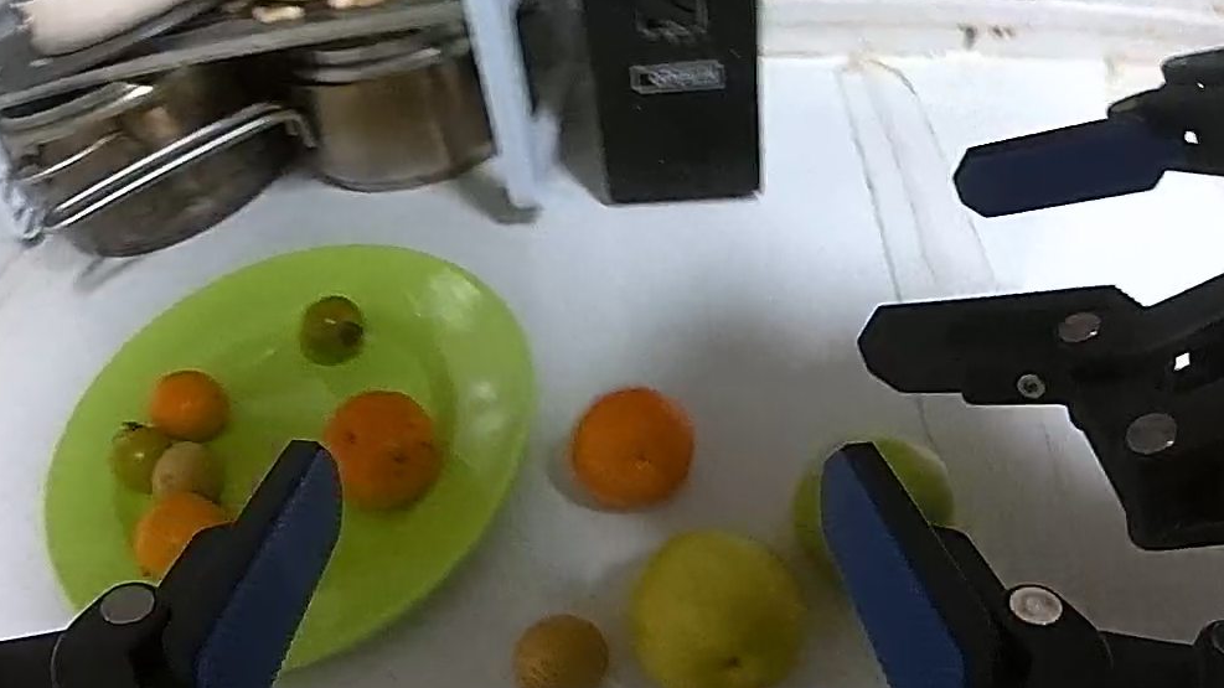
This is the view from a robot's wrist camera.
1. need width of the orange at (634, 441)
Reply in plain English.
The orange at (634, 441) measures 40 millimetres across.
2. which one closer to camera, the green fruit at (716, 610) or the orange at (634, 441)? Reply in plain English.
For the green fruit at (716, 610) versus the orange at (634, 441), closer to the camera is the green fruit.
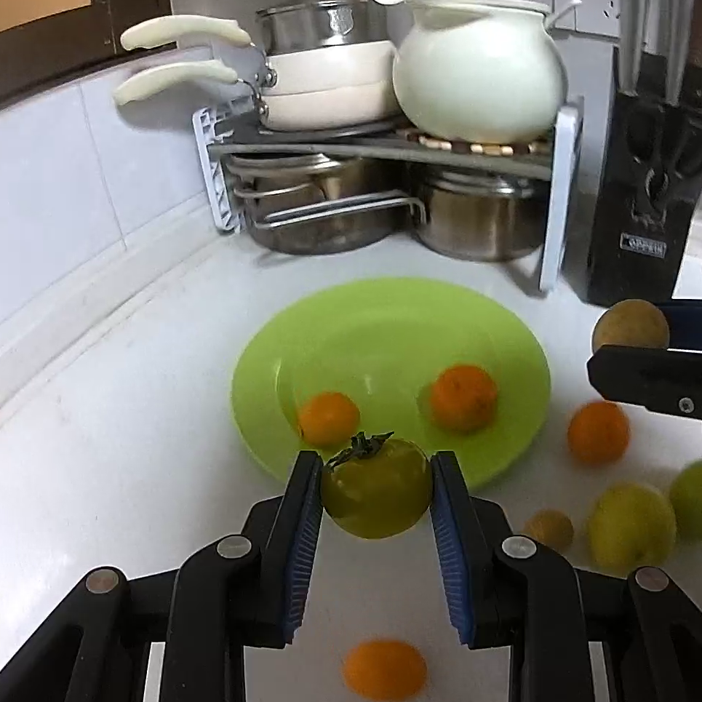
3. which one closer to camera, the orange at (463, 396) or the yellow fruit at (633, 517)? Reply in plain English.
For the orange at (463, 396) versus the yellow fruit at (633, 517), closer to the camera is the yellow fruit.
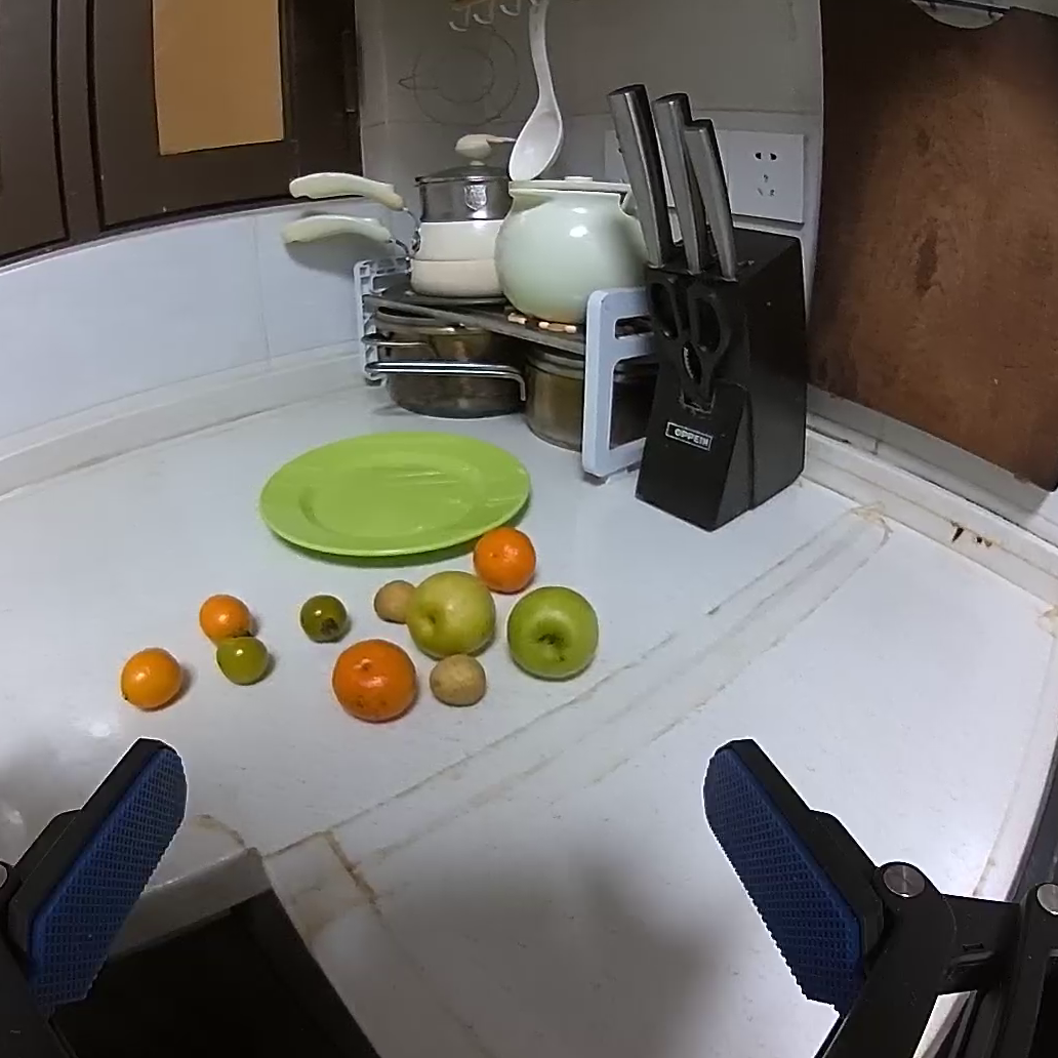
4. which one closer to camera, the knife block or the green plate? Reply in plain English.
For the knife block versus the green plate, closer to the camera is the knife block.
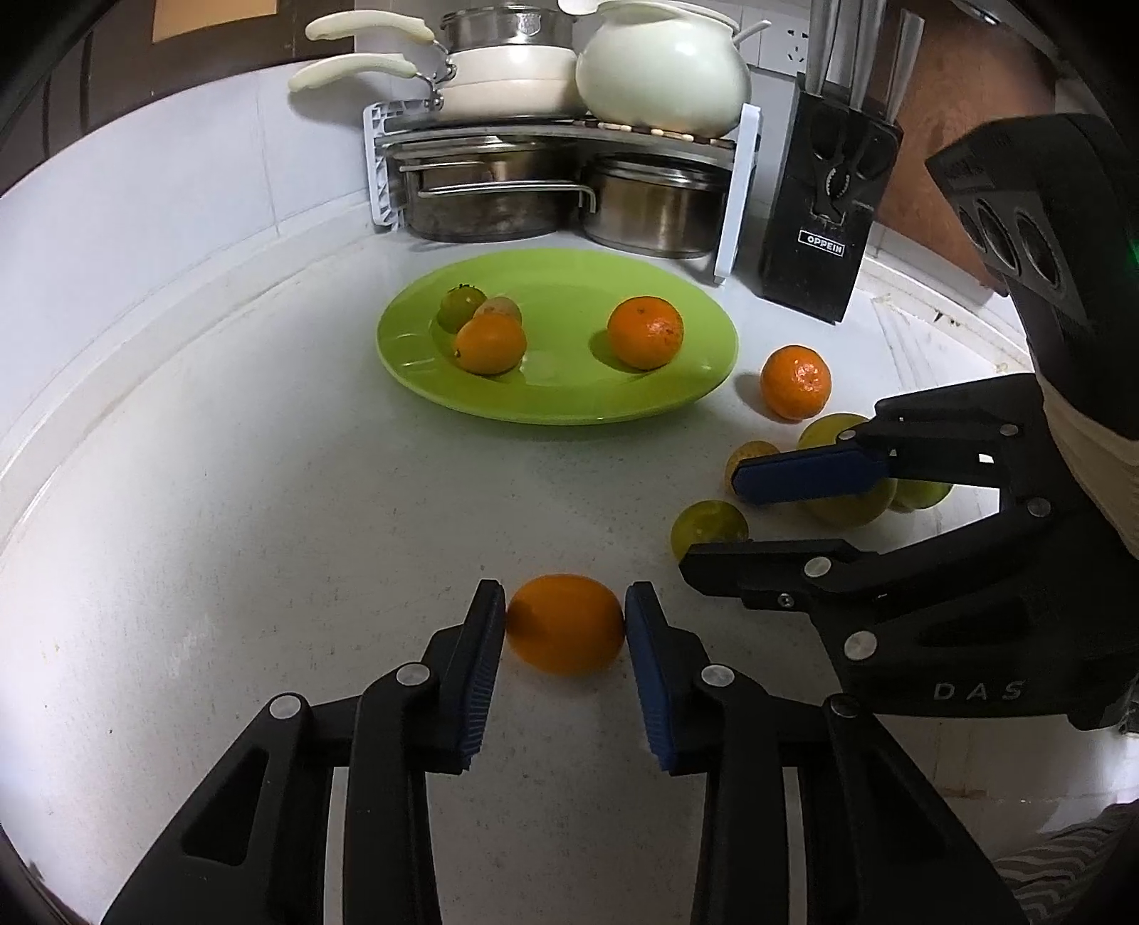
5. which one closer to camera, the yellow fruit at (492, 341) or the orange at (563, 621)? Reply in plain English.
For the yellow fruit at (492, 341) versus the orange at (563, 621), closer to the camera is the orange.
